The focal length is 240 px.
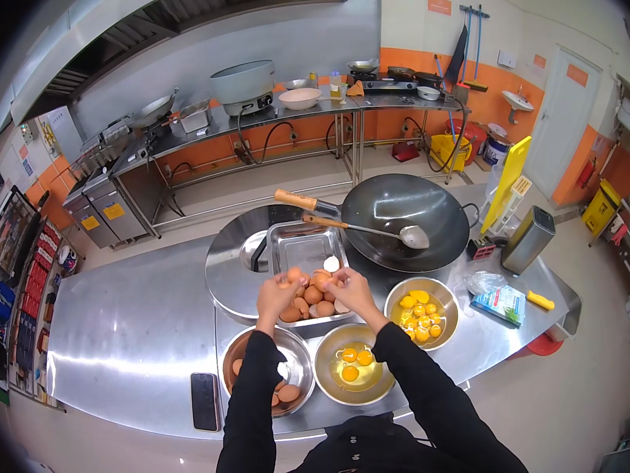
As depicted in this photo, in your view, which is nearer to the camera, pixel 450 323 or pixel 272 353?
pixel 272 353

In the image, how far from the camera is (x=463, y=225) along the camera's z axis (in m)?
0.62

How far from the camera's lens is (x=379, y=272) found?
2.251ft

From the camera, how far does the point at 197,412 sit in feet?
1.52

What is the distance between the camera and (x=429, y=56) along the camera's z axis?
172.7cm

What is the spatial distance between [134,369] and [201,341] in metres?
0.29

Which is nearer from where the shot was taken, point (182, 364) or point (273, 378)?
point (273, 378)

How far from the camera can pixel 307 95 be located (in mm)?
1525

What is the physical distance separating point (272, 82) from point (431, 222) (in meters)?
1.44

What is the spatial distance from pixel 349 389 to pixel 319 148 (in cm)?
242.2

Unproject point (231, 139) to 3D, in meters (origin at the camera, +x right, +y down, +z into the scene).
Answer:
(-0.877, -1.007, 2.298)

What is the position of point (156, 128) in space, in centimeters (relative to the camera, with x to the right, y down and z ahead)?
(-132.6, -89.7, 154.9)

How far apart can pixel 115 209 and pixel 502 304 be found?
2.59 meters

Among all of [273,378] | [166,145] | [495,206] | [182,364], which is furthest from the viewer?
[166,145]

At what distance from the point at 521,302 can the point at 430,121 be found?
8.650 ft

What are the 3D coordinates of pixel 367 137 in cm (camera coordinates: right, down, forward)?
(59.6, -116.8, 264.2)

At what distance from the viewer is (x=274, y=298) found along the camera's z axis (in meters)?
0.47

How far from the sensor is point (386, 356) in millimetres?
406

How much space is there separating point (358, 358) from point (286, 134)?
87.20 inches

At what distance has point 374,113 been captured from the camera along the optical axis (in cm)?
233.9

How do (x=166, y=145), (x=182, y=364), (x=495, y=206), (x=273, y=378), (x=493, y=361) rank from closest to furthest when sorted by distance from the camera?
(x=273, y=378), (x=493, y=361), (x=182, y=364), (x=495, y=206), (x=166, y=145)

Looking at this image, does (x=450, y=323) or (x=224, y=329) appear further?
(x=224, y=329)

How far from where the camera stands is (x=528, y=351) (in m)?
0.70
